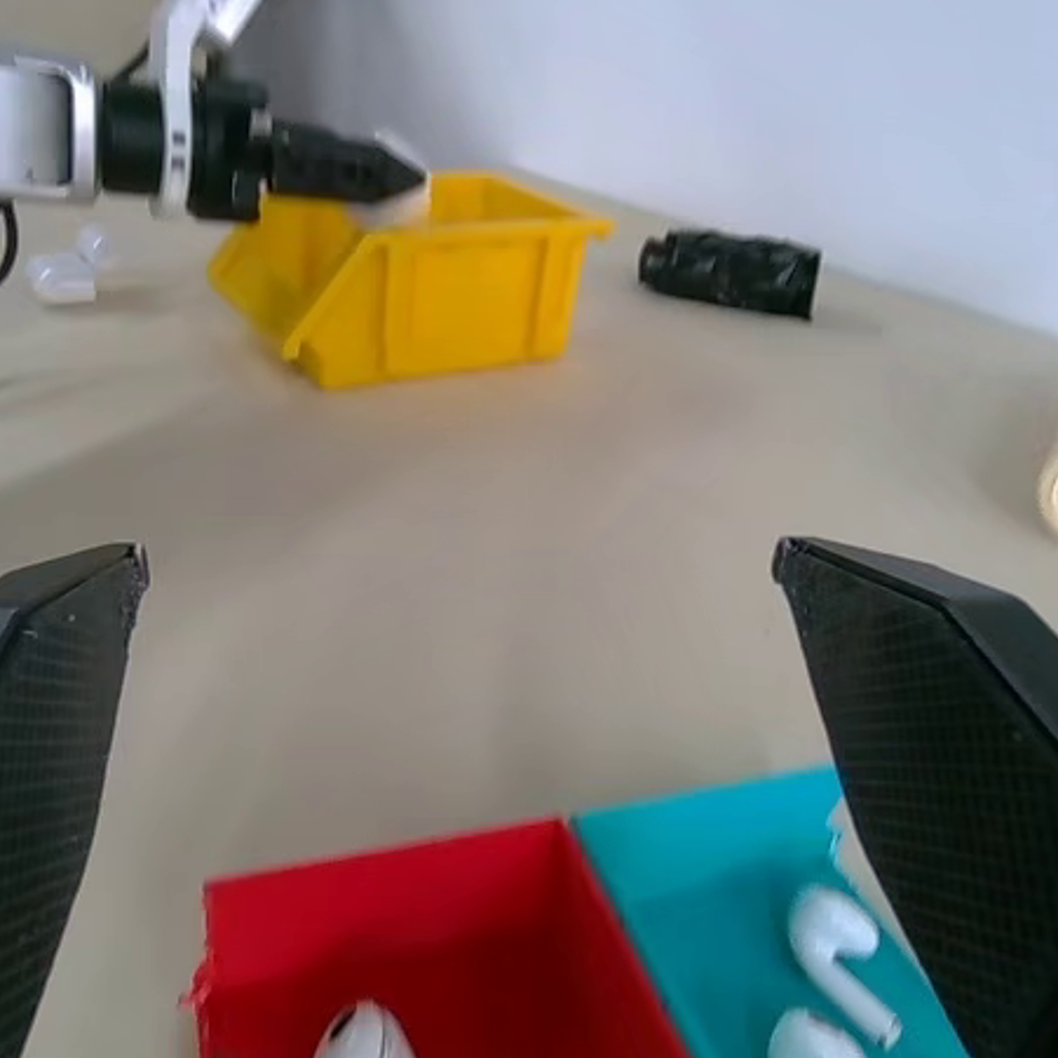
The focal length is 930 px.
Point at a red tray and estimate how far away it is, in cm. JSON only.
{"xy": [486, 937], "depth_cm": 19.4}
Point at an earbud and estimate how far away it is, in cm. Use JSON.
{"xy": [819, 937], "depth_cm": 19.3}
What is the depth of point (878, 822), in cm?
8.2
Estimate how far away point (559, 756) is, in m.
0.24
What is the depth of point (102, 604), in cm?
8.9
